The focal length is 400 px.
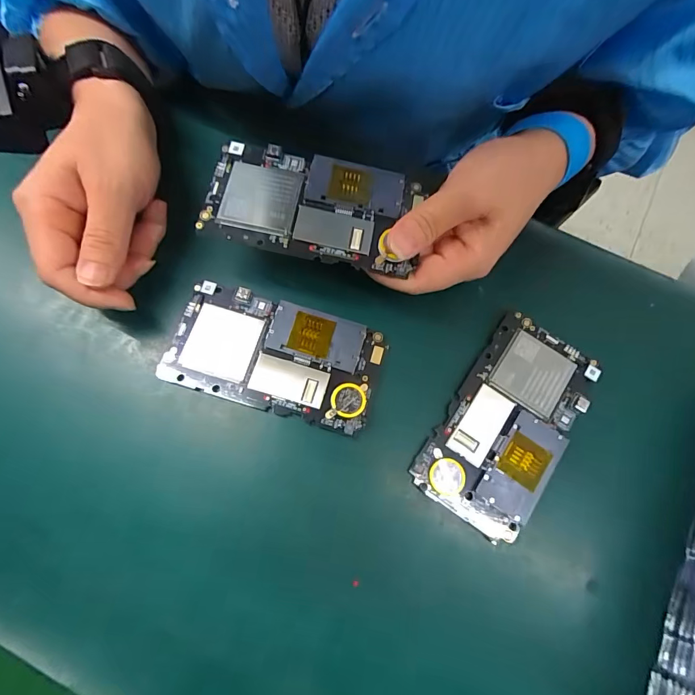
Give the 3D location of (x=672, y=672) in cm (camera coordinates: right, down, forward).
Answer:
(16.0, 16.0, 19.6)

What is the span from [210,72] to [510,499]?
0.317 m

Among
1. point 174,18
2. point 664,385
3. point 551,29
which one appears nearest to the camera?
point 551,29

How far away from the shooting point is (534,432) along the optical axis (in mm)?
231

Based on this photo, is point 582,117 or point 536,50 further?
point 582,117

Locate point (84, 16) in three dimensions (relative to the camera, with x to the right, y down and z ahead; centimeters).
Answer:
(-15.6, -19.7, 23.6)

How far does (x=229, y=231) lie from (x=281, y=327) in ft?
0.204

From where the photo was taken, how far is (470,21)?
18.7 cm

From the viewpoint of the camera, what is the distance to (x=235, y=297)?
0.816ft

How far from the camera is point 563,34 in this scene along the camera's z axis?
0.187 metres

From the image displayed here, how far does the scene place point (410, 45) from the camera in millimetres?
198

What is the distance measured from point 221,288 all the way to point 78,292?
0.076 meters

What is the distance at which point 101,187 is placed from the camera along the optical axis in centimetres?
20.1

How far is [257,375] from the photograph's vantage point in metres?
0.235

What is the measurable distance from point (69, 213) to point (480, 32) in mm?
224

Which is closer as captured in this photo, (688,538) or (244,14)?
(244,14)

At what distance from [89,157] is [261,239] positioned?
0.093 metres

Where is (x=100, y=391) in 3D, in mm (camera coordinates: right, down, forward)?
(-173, 31, 277)

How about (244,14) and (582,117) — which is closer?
(244,14)

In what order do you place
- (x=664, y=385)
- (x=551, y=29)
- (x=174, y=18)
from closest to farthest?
(x=551, y=29)
(x=174, y=18)
(x=664, y=385)

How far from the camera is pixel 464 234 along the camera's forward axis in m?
0.221

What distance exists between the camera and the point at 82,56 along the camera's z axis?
0.222 meters

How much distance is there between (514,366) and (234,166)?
0.678 ft
